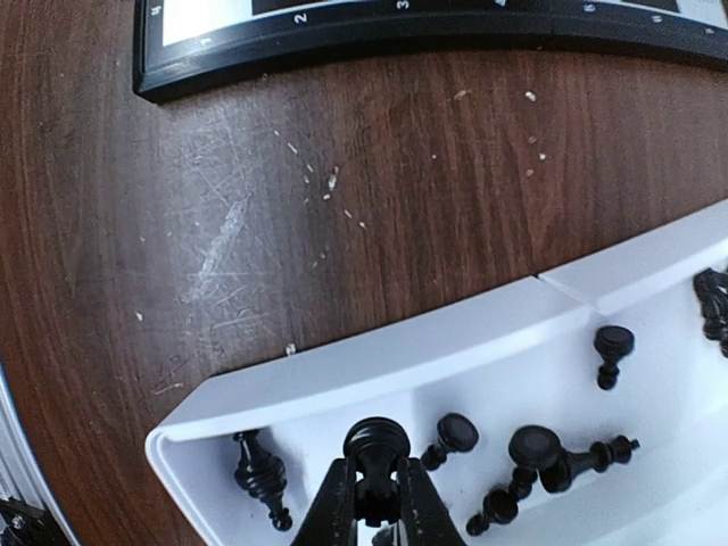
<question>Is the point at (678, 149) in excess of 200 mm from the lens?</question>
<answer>no</answer>
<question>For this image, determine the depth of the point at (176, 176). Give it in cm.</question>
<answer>Maybe 12.5 cm.</answer>
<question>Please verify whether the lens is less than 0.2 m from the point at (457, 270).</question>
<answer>yes</answer>
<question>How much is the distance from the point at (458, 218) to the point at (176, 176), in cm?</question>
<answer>About 10.0 cm apart.</answer>
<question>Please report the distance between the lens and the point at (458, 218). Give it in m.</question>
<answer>0.124 m from the camera.</answer>
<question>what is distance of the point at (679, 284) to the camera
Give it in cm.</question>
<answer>The point at (679, 284) sits about 12.1 cm away.</answer>
